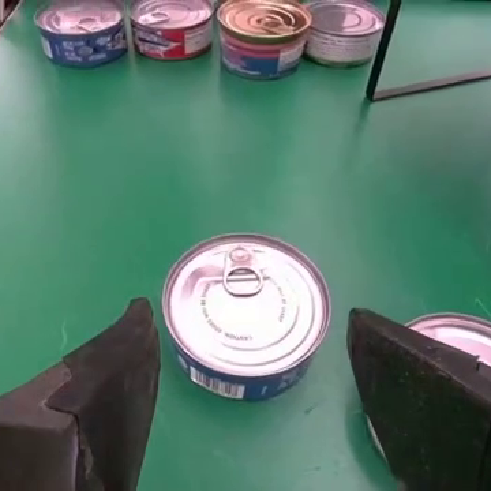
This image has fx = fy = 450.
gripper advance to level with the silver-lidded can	10.5 centimetres
